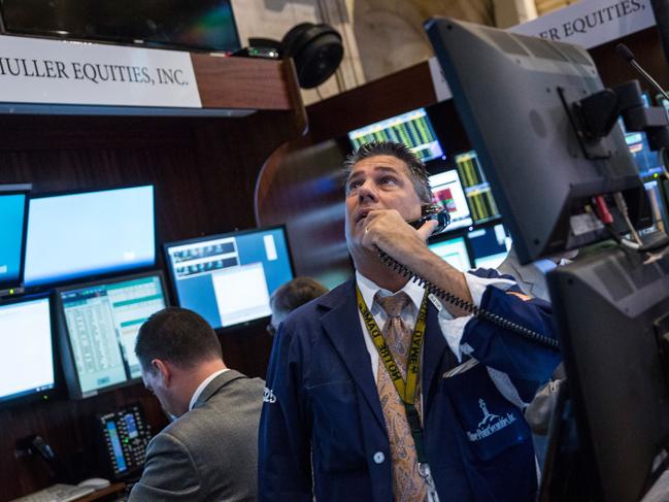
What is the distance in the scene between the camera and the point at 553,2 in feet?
30.8

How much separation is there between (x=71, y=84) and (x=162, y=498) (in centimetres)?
167

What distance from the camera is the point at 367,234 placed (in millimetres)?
1550

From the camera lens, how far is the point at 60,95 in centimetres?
327

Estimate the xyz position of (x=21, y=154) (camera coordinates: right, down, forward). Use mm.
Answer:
(-1299, -402, 3744)

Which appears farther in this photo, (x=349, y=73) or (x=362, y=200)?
(x=349, y=73)

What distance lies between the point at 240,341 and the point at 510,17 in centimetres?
553

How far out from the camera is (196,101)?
3.83 metres

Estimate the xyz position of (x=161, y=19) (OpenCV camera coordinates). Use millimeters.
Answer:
(-788, -1055, 4109)

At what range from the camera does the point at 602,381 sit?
3.30 ft

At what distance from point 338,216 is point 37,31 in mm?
2338

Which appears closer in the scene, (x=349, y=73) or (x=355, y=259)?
(x=355, y=259)

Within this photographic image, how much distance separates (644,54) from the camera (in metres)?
4.76

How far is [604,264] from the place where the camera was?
1067 millimetres

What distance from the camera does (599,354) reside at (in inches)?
39.6

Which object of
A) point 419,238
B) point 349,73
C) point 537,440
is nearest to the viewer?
point 419,238

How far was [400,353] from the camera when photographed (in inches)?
69.2

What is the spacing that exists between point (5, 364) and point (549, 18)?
3.19 metres

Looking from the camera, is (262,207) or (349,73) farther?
(349,73)

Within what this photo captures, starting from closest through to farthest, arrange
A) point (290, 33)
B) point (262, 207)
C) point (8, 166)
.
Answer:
point (8, 166) → point (262, 207) → point (290, 33)

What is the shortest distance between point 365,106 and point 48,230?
8.14 feet

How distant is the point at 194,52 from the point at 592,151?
3.37 meters

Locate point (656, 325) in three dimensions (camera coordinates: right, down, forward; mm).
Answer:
(393, 91, 1104)
